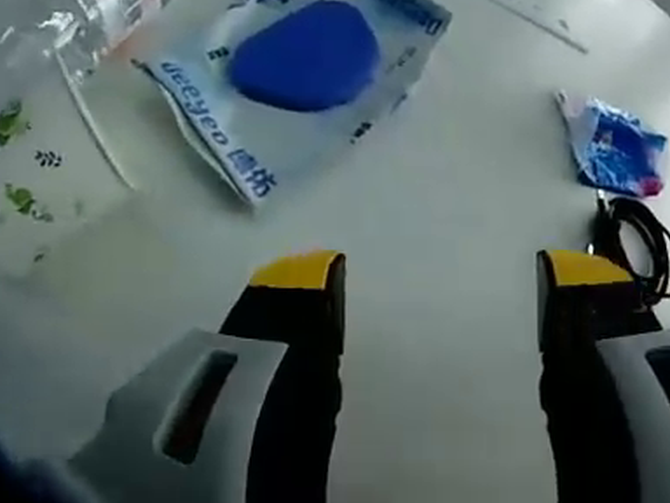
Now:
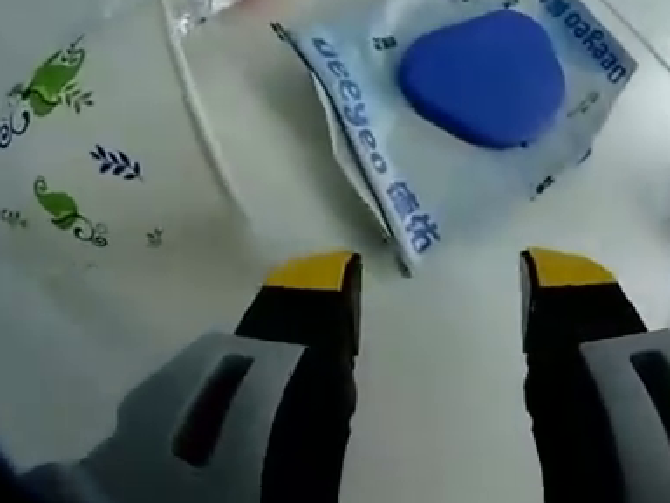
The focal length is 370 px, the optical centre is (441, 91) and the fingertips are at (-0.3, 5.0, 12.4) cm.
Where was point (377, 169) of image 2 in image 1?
[219, 142]
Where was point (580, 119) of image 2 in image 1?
[397, 72]
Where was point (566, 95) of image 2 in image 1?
[380, 55]
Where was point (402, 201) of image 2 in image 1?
[242, 162]
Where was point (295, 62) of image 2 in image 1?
[149, 80]
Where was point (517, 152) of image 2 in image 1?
[337, 110]
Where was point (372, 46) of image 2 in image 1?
[208, 58]
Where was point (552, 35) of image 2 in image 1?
[364, 10]
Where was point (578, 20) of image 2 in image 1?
out of view
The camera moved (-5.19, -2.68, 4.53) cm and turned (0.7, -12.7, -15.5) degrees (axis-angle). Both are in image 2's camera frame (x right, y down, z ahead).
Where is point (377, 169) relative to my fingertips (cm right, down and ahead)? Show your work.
In image 1: (219, 142)
Lens distortion: large, but it mostly cancels out here
Corrected for the turn = (219, 142) rotated by (-0.7, 12.7, 15.5) degrees = (313, 96)
Disparity in y = 96 - 169 = -73 px
Pixels from centre = 96 - 91 = 5 px
Depth = (focal length · move down - pixels from centre · move ahead) / disparity = (370 · (-2.68) - 5 · 4.53) / (-73) = (-991.6 - 22.65) / (-73) = -1014.25 / (-73) = 13.9 cm
Right of the camera = (x - centre x) · depth / focal length = (377 - 441) · 13.9 / 370 = -2.4 cm
Down from the camera = (y - centre y) · depth / focal length = (169 - 91) · 13.9 / 370 = 2.9 cm
From the fingertips = (right, down, depth) - fingertips = (-2.4, 2.9, 13.9) - (-0.3, 5.0, 12.4) = (-2.1, -2.1, 1.5) cm
Between the fingers? no
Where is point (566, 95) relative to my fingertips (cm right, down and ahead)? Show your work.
In image 1: (380, 55)
Lens distortion: small
Corrected for the turn = (380, 55) rotated by (-0.7, 12.7, 15.5) degrees = (473, 56)
Disparity in x = 473 - 566 = -93 px
Pixels from centre = 473 - 441 = 32 px
Depth = (focal length · move right - pixels from centre · move ahead) / disparity = (370 · (-5.19) - 32 · 4.53) / (-93) = (-1920.3 - 144.96) / (-93) = -2065.26 / (-93) = 22.2 cm
Right of the camera ≈ 7.8 cm
Down from the camera ≈ 0.2 cm
From the fingertips = (right, down, depth) - fingertips = (7.8, 0.2, 22.2) - (-0.3, 5.0, 12.4) = (8.1, -4.8, 9.8) cm
Between the fingers? no
